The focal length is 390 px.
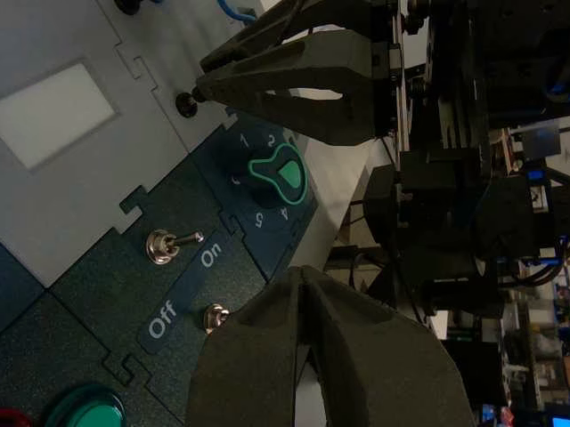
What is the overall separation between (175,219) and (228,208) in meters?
0.042

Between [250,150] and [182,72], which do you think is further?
[250,150]

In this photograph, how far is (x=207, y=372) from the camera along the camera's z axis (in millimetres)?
71

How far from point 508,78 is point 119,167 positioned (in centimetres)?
16.9

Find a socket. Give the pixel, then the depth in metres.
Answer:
(186, 104), 0.210 metres

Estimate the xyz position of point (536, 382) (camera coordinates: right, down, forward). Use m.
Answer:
(2.368, 1.603, 3.660)

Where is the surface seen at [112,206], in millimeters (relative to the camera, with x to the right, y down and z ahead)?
(-76, -3, 167)

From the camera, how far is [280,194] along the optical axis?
9.63 inches

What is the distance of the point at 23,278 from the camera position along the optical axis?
0.134m

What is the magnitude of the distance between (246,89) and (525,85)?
11.5 cm

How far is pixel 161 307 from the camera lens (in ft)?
0.598

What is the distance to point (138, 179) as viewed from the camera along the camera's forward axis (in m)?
0.180

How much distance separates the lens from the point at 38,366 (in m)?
0.134

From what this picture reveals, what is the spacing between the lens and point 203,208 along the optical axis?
21.4cm

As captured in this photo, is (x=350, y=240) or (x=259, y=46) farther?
(x=350, y=240)

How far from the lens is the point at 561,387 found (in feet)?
11.728

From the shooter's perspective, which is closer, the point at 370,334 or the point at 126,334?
the point at 370,334

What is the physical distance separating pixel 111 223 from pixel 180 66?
0.099 meters
